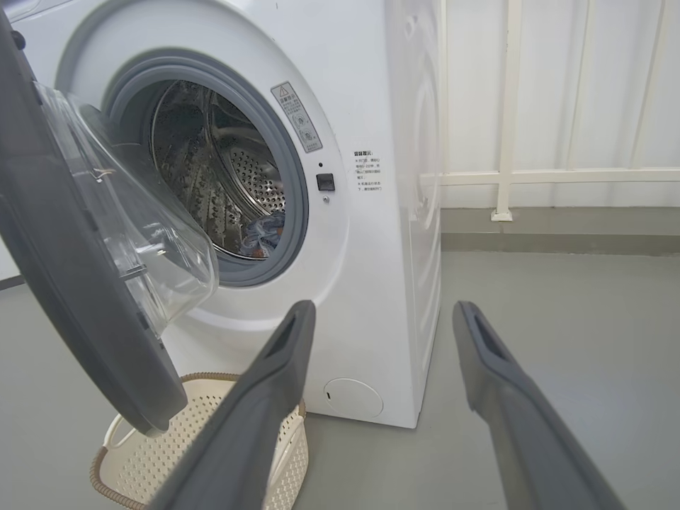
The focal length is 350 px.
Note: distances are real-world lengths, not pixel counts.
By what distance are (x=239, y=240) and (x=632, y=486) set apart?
774mm

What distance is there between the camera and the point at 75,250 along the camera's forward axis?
21.5 centimetres

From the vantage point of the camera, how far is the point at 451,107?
3.562 feet

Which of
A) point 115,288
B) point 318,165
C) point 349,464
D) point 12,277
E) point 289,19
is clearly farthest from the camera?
point 12,277

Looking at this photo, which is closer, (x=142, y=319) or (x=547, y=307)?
(x=142, y=319)

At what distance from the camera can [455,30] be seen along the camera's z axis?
0.990 m

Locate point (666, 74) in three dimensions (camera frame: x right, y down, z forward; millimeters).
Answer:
(879, -490, 835)

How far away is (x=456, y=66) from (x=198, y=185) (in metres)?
0.833

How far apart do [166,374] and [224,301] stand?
0.307 meters

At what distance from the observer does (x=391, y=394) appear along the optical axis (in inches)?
21.50

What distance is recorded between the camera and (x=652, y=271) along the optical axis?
894 mm

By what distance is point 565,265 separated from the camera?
39.10 inches

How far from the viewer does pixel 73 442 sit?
716 millimetres

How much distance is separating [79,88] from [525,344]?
895 mm

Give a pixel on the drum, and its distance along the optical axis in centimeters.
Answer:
(239,178), 79.2 centimeters

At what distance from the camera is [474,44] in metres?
0.987

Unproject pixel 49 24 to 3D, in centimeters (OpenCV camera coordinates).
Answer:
(-34.9, -27.7, 42.9)
